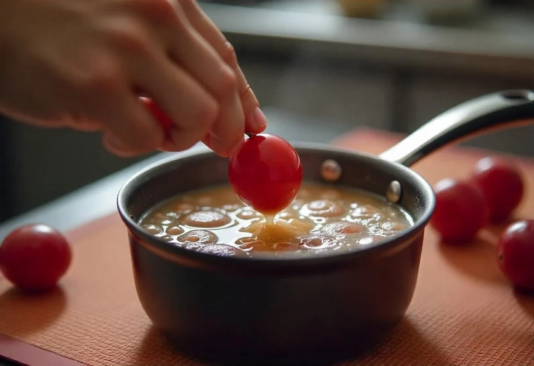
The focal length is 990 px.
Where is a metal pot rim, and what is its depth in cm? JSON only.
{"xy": [288, 255], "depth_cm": 38.6}
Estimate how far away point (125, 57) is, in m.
0.353
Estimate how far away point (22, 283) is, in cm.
47.9
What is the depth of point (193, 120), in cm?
36.6
